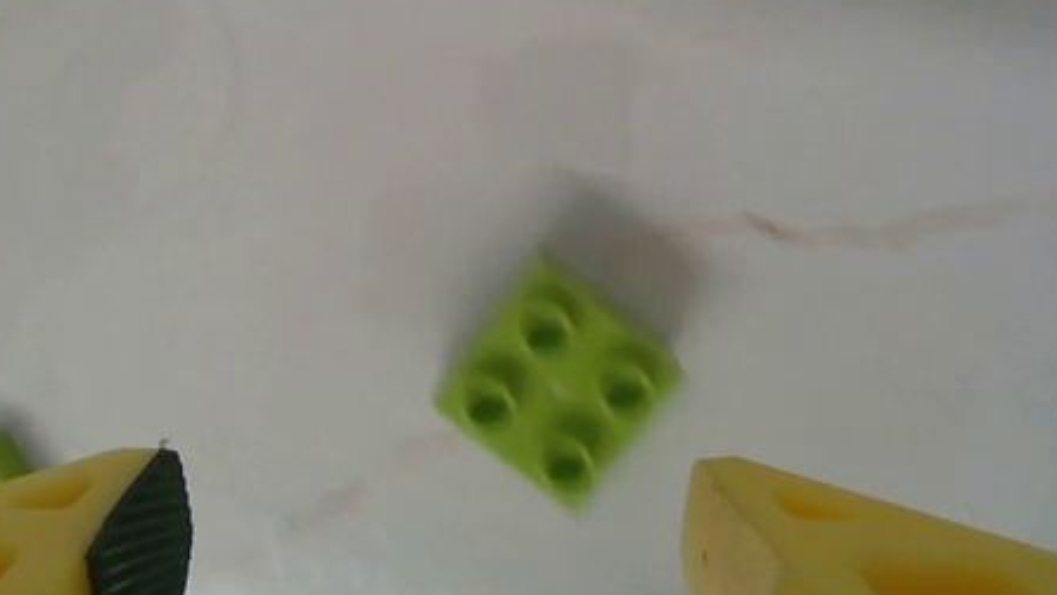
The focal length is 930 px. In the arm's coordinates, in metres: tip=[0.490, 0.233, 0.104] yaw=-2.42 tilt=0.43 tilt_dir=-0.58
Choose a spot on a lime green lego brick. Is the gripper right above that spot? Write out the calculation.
Lime green lego brick: at (558, 385)
Where the gripper would land: (478, 336)
Offset right in the image ~ 0.013 m
Offset up in the image ~ -0.008 m
Image right, in the arm's axes = (cos(yaw), sin(yaw)) = (cos(-2.42), sin(-2.42)) = (-0.751, -0.661)
Image up, in the arm's axes = (-sin(yaw), cos(yaw)) = (0.661, -0.751)
Move = offset right * image right + offset up * image up = 0.013 * (-0.751, -0.661) + (-0.008) * (0.661, -0.751) = (-0.015, -0.003) m
New position = tip + move = (0.490, 0.233) + (-0.015, -0.003) = (0.475, 0.230) m
Distance to move = sqrt((-0.015)**2 + (-0.003)**2) = 0.015 m
Lined up (within 0.02 m)? 0.015 < 0.02, so yes
